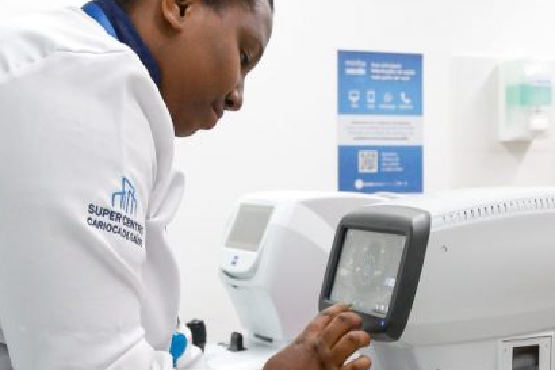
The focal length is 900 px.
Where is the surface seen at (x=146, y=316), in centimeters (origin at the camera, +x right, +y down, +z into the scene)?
(-14, 14, 94)

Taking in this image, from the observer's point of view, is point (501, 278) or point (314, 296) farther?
point (314, 296)

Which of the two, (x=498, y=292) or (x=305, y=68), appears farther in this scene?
(x=305, y=68)

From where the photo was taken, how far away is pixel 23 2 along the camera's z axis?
2.51m

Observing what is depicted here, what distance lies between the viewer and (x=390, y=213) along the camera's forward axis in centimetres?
107

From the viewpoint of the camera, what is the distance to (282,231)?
1867 mm

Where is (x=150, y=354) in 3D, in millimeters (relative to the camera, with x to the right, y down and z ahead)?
(-120, 162, 856)

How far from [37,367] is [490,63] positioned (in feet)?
8.37

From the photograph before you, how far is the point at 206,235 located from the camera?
269cm

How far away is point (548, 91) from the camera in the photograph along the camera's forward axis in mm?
3082

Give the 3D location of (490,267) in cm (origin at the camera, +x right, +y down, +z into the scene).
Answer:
(25, 10, 104)

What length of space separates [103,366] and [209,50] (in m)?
0.39

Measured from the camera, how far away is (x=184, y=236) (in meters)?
2.66

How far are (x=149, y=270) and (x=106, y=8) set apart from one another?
11.5 inches

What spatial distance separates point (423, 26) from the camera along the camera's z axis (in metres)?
3.00

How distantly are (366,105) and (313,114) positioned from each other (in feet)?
0.62

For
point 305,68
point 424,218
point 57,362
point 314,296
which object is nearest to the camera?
point 57,362

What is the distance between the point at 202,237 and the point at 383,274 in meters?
1.67

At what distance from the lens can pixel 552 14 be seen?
3229mm

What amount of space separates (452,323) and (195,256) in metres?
1.70

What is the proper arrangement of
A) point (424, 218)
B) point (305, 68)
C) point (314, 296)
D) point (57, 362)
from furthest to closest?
point (305, 68)
point (314, 296)
point (424, 218)
point (57, 362)

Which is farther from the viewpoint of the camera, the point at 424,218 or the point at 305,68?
the point at 305,68

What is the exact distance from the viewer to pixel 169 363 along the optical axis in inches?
35.6
